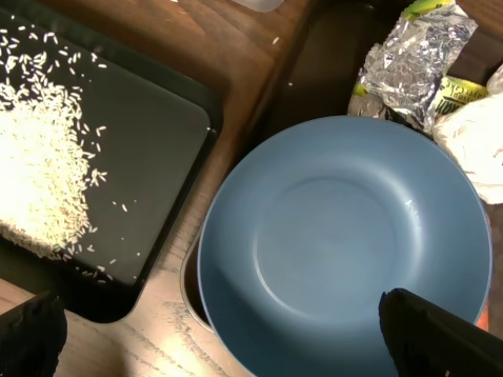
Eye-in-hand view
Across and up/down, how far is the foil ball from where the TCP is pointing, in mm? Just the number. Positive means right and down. (130, -48)
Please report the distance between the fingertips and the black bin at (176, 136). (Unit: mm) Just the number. 198
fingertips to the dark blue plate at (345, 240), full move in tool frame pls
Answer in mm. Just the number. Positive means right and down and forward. (102, 88, 161)
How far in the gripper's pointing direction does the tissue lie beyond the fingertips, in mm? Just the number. 167
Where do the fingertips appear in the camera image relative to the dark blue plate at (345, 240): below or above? below
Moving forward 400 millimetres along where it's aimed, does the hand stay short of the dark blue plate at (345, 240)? no
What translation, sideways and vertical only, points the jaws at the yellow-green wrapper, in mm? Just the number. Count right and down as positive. (171, -24)
